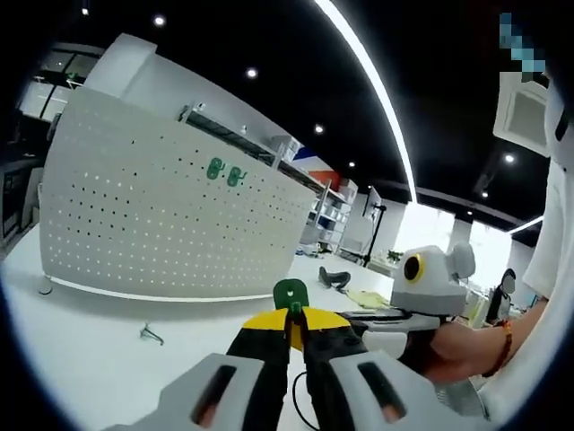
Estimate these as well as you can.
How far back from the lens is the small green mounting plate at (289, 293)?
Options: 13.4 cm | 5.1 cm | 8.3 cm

13.4 cm

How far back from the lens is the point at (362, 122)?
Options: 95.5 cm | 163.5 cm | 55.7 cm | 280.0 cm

280.0 cm

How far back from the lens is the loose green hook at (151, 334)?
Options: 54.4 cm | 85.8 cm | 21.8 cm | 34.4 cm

21.8 cm

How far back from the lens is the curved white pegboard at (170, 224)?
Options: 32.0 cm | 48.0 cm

32.0 cm

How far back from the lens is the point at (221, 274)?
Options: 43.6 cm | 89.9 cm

43.6 cm

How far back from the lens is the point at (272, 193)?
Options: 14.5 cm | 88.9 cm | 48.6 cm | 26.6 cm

48.6 cm

